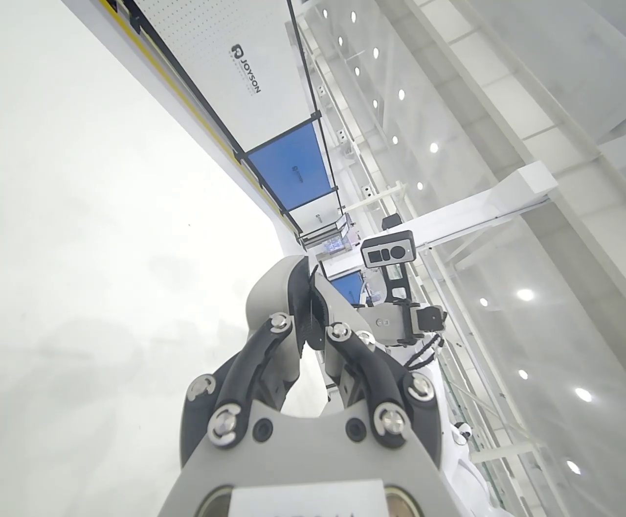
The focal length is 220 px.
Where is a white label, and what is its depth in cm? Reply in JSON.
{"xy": [346, 498], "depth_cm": 4.5}
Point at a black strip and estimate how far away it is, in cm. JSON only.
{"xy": [299, 126], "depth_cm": 188.0}
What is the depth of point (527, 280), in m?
2.971
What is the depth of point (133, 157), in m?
0.240
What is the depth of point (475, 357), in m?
3.971
